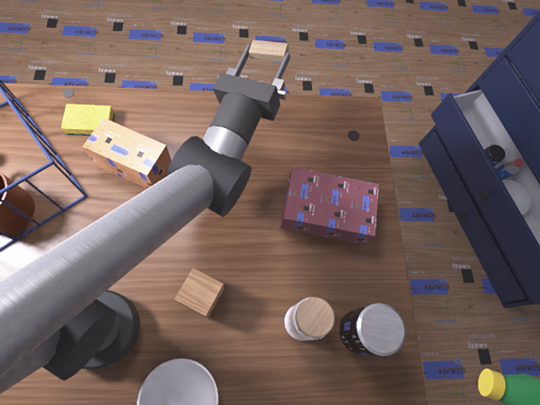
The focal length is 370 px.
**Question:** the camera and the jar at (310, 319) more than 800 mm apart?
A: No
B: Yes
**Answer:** A

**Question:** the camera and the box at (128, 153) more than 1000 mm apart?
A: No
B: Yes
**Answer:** A

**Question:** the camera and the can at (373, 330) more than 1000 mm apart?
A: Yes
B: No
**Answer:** B

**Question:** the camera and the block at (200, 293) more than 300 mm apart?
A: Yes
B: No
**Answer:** A

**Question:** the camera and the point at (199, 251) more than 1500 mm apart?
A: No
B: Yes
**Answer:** A

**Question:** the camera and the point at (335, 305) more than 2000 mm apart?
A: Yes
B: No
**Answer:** B

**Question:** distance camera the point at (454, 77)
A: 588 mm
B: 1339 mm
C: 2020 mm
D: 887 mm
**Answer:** C

